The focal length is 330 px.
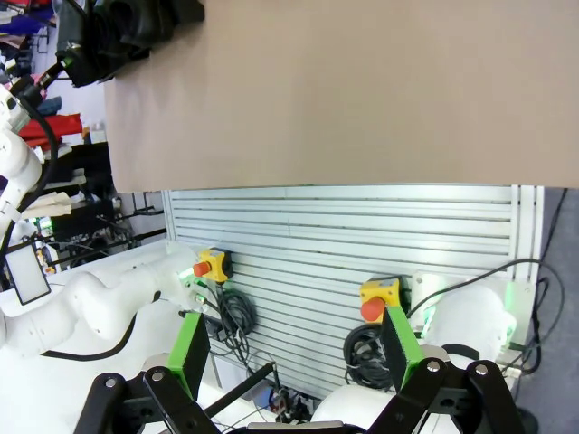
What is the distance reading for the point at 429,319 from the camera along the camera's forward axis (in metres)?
0.55

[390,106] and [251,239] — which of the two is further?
[251,239]

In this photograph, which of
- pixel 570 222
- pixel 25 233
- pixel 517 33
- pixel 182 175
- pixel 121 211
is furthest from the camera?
pixel 121 211

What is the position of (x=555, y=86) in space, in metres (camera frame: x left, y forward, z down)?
(-0.328, 0.280, -0.170)

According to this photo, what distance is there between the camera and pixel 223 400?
23.59 inches

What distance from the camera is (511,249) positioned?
0.48 metres

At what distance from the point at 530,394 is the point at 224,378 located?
55.06 inches

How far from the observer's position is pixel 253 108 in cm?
56.6

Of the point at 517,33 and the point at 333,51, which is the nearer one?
the point at 517,33

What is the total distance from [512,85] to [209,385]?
1149mm

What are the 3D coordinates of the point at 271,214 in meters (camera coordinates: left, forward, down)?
(0.040, 0.785, -0.023)

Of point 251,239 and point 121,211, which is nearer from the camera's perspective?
point 251,239

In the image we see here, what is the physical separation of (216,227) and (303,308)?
33.7 cm

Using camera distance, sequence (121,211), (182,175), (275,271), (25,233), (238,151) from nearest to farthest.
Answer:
(238,151) < (182,175) < (275,271) < (25,233) < (121,211)

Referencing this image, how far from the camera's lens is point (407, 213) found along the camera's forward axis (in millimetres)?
585

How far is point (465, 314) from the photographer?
18.54 inches

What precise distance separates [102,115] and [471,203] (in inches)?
126.73

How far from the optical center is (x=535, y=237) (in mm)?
445

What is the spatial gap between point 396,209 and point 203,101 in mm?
445

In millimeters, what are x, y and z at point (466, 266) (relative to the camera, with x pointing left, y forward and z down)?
(-322, 534, 76)

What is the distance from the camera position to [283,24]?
1.590 ft

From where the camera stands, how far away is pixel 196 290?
3.123 feet

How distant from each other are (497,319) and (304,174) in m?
0.42
